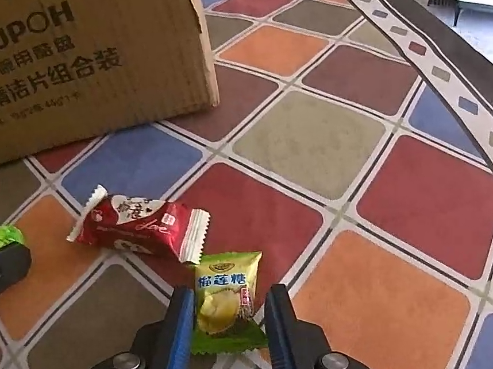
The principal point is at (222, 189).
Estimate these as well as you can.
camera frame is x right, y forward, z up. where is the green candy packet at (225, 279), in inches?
(0.0, 4.6, -1.1)
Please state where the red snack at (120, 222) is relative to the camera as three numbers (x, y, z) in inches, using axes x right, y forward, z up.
(-1.8, 5.8, -0.4)
